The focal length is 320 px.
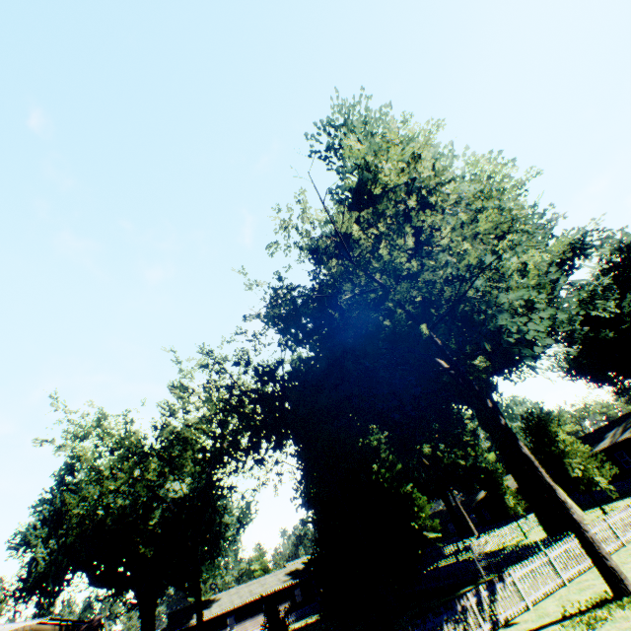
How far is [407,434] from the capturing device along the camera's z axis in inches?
1458

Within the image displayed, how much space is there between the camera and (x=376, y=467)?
5241cm

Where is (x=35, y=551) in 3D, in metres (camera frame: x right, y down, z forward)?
(-29.18, 24.65, 32.94)

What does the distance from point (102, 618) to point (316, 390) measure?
64.7 m

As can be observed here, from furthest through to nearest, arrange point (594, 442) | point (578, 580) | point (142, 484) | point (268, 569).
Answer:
point (268, 569) → point (594, 442) → point (142, 484) → point (578, 580)

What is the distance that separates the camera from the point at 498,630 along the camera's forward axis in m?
12.0

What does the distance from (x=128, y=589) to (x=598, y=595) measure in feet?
141

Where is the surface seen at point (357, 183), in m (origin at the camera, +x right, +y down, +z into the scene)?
(2.98, -9.36, 22.44)

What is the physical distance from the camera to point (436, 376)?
734 inches

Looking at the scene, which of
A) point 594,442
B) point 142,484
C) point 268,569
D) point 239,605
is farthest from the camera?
point 268,569

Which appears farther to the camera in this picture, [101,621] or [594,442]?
[101,621]

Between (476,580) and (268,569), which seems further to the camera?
(268,569)

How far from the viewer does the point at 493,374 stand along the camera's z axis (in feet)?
107

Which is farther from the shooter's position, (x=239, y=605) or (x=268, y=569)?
(x=268, y=569)

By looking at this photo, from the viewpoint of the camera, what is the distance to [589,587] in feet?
41.1

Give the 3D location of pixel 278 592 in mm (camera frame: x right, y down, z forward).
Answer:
(-5618, 42020, 47938)

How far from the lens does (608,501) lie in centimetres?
3356

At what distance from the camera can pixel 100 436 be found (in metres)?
31.0

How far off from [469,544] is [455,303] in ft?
115

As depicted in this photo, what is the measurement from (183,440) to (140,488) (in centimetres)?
504

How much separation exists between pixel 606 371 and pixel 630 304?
9500 mm

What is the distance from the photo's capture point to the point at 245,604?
4600cm

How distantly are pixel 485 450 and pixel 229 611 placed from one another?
52777 mm
